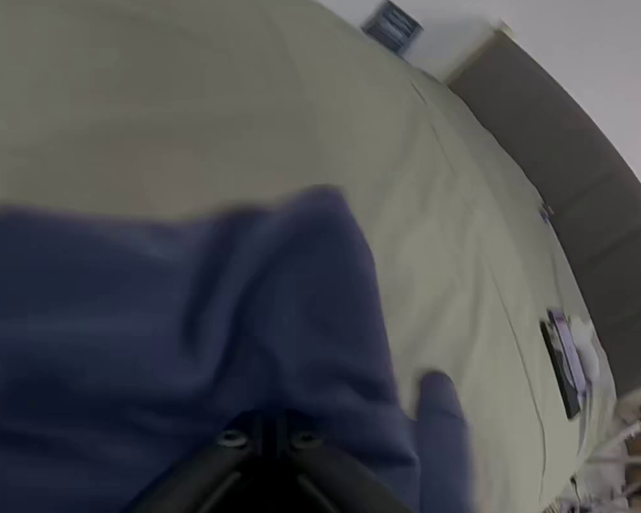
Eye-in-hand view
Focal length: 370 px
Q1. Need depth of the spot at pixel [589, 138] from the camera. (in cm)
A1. 77.8 centimeters.

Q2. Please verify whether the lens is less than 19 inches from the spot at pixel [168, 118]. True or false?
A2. True.

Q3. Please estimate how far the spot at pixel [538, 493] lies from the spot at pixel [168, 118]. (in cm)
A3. 48.7 centimeters.

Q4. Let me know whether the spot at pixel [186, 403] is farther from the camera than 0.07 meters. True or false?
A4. True.

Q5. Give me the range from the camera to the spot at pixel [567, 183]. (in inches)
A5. 31.9 inches.

